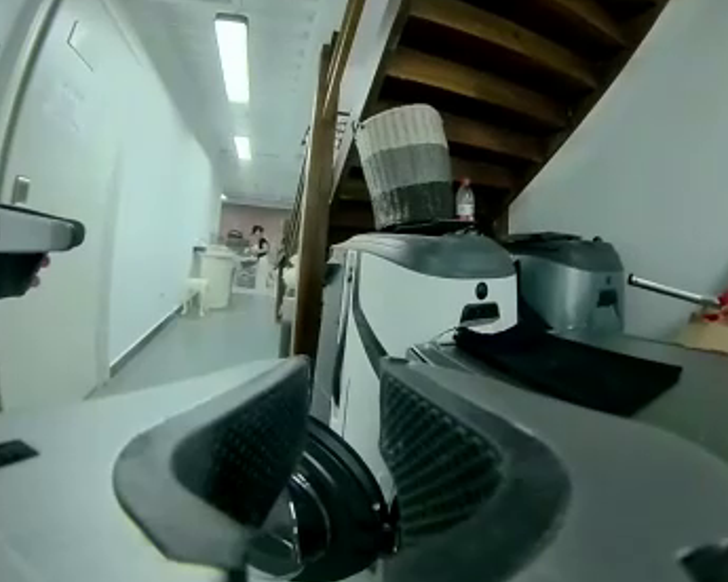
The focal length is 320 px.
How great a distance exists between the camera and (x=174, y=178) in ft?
8.602

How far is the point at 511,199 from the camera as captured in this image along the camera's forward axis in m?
2.039

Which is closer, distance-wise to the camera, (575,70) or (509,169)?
(575,70)

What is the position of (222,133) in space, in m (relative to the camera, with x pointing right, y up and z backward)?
(-1.843, 1.949, -3.503)

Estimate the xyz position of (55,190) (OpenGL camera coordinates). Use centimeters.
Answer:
(-132.8, 34.0, -98.0)

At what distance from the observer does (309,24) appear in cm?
168.0

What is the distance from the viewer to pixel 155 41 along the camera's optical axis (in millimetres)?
1464

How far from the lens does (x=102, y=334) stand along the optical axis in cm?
163.6

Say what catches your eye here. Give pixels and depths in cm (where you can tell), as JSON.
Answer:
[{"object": "door", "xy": [317, 507]}, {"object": "wicker basket", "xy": [410, 165], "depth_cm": 105.0}]

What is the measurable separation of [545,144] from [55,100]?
2.587 metres

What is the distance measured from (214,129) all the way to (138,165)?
2.022 meters

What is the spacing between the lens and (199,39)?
1.750m

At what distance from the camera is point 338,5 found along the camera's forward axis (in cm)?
128.0

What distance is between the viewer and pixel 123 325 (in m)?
1.949

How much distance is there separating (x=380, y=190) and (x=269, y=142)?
11.013 feet

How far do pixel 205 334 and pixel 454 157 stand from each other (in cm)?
277.5

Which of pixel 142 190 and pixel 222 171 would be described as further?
pixel 222 171

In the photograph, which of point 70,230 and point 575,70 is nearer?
point 70,230
